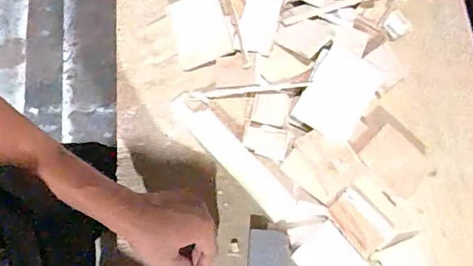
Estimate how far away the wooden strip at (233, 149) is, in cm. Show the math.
Opposite edges: (177, 97), (291, 216)
Real size ≈ 22.0 cm
Size in pixels = √((291 - 177)² + (216 - 97)²) = 165 px
Focal length ≈ 460 px
Distance = focal length · real size / size in pixels = 460 · 22.0 / 165 = 61.3 cm
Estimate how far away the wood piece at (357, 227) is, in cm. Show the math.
Opposite edges: (337, 194), (384, 245)
Real size ≈ 8.8 cm
Size in pixels = √((384 - 337)² + (245 - 194)²) = 69 px
Distance = focal length · real size / size in pixels = 460 · 8.8 / 69 = 58.7 cm
